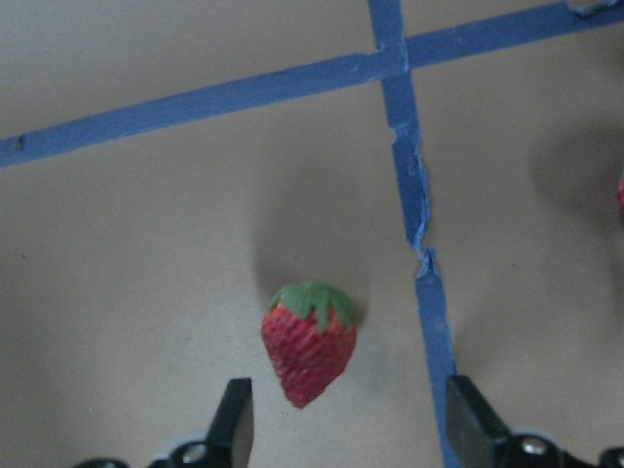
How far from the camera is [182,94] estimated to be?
0.516 feet

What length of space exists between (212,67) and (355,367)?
0.117m

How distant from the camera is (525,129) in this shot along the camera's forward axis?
14.5cm

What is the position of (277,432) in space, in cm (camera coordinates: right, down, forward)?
(-1.4, 7.6, 17.4)

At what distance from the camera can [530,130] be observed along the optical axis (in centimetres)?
14.5

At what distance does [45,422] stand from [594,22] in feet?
0.817

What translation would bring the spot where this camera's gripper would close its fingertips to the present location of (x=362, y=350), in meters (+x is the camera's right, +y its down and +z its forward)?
(0.005, -0.016, 0.004)

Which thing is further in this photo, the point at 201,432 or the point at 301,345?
the point at 201,432

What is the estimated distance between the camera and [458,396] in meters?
0.138

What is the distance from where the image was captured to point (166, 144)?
16.1 centimetres

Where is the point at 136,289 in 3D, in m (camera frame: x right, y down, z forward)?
(-0.067, 0.020, 0.172)

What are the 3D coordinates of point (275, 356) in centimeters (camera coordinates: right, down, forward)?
(-1.3, 4.1, 15.4)

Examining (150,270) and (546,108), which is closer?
(546,108)

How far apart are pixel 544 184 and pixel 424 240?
42 mm

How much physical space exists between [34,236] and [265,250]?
91mm

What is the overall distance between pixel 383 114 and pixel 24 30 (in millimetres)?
131

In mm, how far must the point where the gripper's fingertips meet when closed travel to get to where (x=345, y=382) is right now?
8

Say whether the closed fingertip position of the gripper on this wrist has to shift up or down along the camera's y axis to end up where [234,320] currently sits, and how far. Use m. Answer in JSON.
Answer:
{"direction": "up", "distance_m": 0.026}

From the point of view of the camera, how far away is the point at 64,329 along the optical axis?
17.9cm

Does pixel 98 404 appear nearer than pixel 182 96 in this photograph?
No

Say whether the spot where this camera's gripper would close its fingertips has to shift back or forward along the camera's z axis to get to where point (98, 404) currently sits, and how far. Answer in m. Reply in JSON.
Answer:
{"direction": "forward", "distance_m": 0.022}

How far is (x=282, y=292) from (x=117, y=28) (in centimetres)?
10.8

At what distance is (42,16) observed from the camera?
0.522ft

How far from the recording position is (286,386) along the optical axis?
154 mm

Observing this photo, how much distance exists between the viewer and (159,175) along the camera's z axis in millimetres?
163
